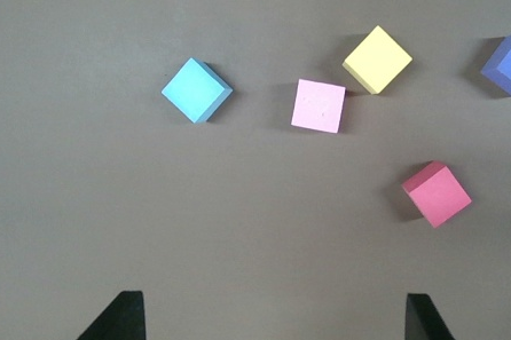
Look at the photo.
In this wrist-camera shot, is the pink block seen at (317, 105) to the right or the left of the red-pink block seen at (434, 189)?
Left.

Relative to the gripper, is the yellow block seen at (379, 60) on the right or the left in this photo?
Right.

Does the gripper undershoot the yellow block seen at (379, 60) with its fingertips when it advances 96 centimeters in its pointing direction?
No.

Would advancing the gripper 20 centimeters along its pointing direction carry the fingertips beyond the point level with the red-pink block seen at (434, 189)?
No.

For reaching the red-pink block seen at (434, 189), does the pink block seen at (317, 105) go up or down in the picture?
Down.

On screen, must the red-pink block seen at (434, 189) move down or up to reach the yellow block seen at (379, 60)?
Up.

